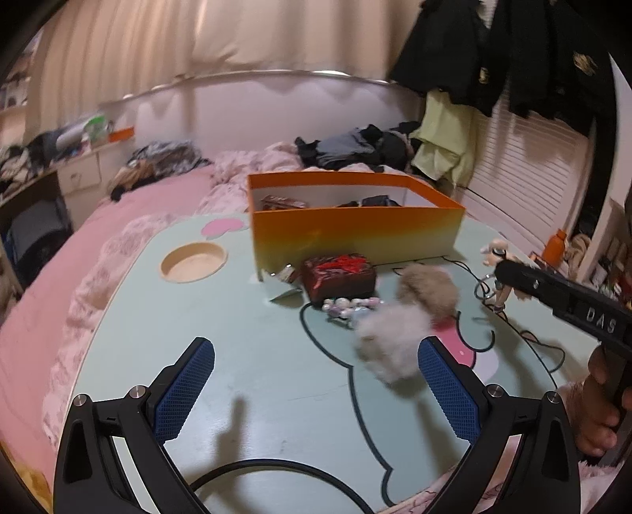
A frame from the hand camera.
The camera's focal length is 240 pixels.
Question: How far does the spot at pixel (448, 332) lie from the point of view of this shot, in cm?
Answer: 17.6 centimetres

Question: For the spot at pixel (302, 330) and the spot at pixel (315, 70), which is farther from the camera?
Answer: The spot at pixel (315, 70)

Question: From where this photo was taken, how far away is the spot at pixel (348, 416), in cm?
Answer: 12.0 centimetres

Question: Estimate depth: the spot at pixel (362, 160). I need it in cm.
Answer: 108.8 centimetres

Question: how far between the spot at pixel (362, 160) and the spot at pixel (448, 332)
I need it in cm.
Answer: 108.8 centimetres

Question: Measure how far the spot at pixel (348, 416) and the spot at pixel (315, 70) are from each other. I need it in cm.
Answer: 149.3 centimetres

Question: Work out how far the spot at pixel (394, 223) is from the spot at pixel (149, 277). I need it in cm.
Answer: 25.2 centimetres

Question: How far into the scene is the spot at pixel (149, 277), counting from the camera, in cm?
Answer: 20.9 centimetres

